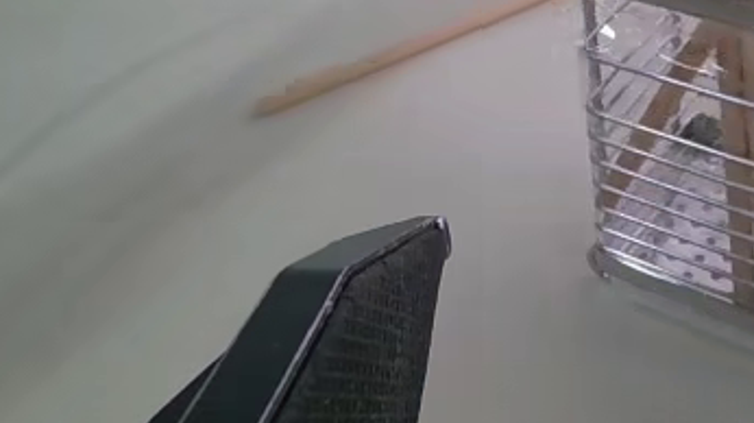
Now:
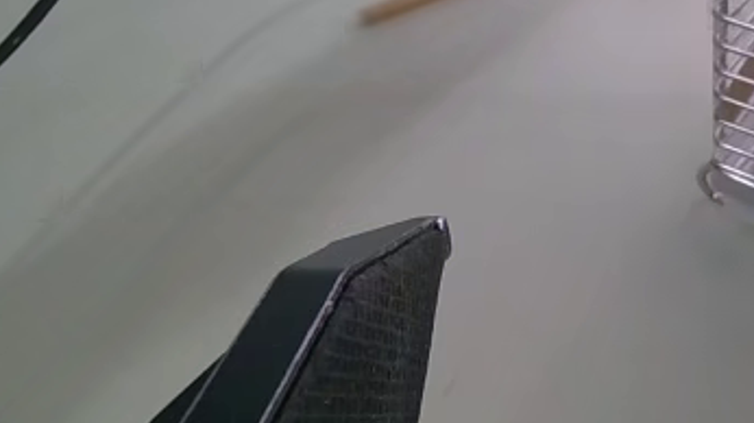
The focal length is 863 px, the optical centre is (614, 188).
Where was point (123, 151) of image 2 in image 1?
out of view
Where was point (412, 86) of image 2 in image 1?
[304, 170]
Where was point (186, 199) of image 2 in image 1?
[62, 295]
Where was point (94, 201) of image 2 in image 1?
out of view
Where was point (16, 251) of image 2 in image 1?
out of view
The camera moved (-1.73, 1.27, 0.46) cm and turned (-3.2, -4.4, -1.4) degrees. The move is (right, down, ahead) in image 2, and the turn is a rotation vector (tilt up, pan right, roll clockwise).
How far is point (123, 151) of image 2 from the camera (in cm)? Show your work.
Match in image 1: out of view, so can't triangulate
Depth ≈ 35.1 cm
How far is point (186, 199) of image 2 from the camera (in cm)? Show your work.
Match in image 1: (62, 295)
Lens distortion: too large to triangulate
Depth ≈ 33.1 cm
